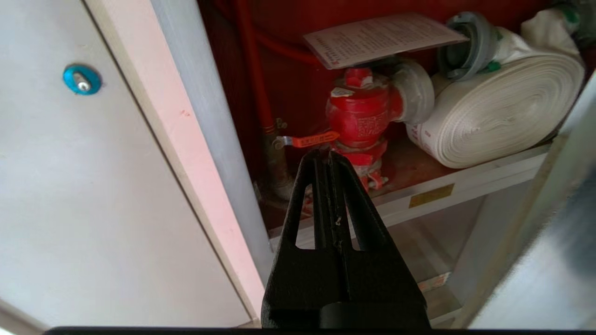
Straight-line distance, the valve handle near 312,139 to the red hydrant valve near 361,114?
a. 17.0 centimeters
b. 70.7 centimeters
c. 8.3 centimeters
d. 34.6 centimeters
c

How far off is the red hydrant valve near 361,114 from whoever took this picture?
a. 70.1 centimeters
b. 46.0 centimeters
b

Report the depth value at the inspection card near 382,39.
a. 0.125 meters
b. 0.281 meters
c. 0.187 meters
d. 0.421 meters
d

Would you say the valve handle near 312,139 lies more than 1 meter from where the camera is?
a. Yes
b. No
b

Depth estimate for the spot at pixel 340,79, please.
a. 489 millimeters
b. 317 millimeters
a

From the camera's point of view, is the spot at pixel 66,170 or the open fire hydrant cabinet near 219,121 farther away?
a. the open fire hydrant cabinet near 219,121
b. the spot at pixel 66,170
b

